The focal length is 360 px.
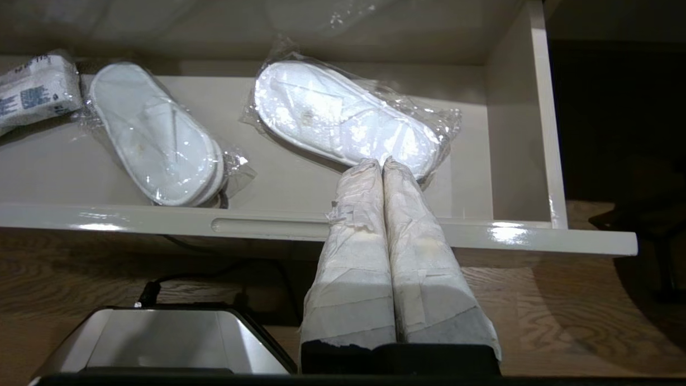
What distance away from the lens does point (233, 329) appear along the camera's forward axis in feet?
1.914

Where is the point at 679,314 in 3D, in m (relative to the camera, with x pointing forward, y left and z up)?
(0.827, -0.797, -0.287)

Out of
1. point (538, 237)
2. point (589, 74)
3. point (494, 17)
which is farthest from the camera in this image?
point (589, 74)

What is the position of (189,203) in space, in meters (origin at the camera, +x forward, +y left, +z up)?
(0.467, 0.197, -0.013)

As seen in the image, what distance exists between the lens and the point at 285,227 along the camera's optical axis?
28.3 centimetres

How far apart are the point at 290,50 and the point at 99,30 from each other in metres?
0.268

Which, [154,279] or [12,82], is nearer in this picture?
[12,82]

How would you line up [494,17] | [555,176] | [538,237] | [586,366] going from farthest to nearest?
[586,366], [494,17], [555,176], [538,237]

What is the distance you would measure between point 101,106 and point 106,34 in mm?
103

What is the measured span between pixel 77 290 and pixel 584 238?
1030mm

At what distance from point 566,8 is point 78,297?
114.2 cm

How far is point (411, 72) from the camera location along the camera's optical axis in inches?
21.72

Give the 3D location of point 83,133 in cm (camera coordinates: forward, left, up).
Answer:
(54.7, 39.0, 9.0)

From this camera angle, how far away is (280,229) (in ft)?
0.932

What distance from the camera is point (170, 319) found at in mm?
594

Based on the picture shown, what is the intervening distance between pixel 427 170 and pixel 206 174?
0.940ft

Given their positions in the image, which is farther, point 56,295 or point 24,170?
point 56,295

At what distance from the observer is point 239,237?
0.291 metres

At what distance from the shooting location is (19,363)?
825mm

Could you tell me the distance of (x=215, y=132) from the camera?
540mm

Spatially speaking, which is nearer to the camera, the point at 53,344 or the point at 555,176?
the point at 555,176

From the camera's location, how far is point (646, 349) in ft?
2.633

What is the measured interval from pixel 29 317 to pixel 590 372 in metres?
1.298
